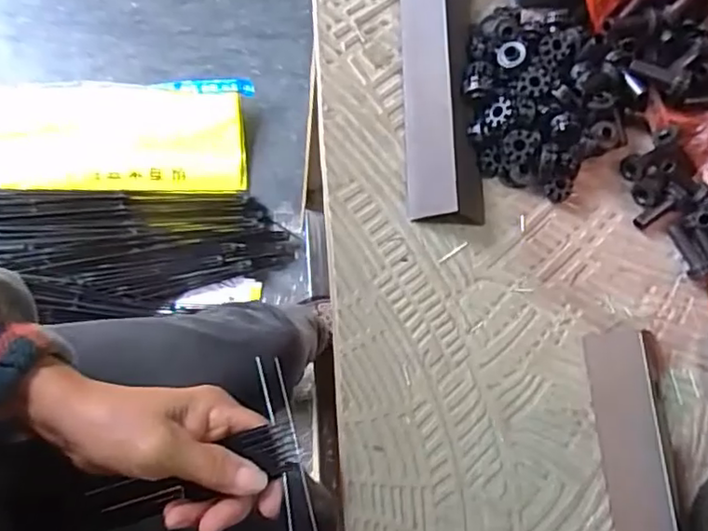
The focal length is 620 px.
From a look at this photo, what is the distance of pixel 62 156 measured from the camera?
122.8cm

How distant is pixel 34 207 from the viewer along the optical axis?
113.8 centimetres

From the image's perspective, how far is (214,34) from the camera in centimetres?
133.7

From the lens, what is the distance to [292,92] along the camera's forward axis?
128.9cm

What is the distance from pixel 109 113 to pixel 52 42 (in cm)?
20.6

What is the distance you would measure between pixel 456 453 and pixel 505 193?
16.9cm

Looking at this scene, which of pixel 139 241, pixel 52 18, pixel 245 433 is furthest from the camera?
pixel 52 18

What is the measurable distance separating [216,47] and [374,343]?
3.658ft

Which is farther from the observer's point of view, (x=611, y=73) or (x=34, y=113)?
(x=34, y=113)

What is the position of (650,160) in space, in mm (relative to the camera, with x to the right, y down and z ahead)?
(204, -72, 414)

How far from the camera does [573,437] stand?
373mm

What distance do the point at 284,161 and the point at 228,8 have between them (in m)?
0.40

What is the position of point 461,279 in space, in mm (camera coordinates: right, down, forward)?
(68, 9, 386)

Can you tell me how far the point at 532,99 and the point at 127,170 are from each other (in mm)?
978

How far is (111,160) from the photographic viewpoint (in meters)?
1.20

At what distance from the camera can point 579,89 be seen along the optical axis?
1.299 ft

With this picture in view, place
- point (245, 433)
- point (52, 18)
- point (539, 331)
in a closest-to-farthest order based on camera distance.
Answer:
point (245, 433) → point (539, 331) → point (52, 18)

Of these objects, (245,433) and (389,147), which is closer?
(245,433)

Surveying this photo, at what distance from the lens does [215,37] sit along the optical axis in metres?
1.33

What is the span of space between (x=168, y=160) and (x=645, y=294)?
1.00m

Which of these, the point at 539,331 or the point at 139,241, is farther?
the point at 139,241

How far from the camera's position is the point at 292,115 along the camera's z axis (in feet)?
4.21

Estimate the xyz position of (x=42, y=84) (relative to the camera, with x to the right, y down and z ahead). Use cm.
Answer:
(-60.9, -35.5, 123.7)
